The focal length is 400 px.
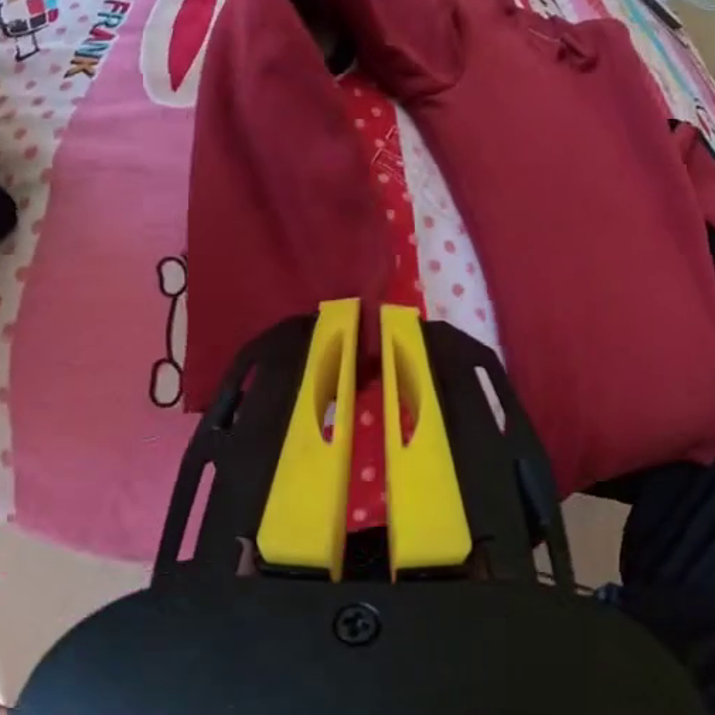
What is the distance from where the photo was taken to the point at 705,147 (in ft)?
1.476

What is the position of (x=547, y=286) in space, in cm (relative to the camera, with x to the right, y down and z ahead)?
(14.1, -5.0, 27.2)

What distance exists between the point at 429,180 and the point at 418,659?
0.279m

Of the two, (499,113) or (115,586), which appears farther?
(499,113)

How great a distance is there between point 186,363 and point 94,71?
0.731ft

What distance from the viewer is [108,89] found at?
19.6 centimetres

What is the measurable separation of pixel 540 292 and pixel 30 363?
321 mm

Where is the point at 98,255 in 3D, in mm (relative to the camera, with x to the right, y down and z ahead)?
(-137, -50, 180)

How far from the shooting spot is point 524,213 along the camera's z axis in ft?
0.909

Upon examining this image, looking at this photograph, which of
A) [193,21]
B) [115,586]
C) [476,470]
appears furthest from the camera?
[193,21]

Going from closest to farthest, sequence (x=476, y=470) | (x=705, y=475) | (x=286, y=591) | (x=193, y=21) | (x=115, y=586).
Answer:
(x=286, y=591) → (x=476, y=470) → (x=115, y=586) → (x=193, y=21) → (x=705, y=475)

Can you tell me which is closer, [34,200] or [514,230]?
[34,200]

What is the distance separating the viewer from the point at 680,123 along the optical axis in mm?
459

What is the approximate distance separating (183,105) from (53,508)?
0.249 meters

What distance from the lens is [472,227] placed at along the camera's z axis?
26.5 cm

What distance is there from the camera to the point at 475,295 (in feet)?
0.841

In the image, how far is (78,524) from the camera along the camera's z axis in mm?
162

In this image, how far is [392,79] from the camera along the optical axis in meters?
0.260

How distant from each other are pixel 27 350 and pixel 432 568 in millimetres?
206

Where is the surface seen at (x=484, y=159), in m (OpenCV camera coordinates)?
(0.099, -0.152, 0.273)

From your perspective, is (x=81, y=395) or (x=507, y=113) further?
(x=507, y=113)

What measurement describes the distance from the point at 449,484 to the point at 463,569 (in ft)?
0.055

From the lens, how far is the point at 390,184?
0.820 ft
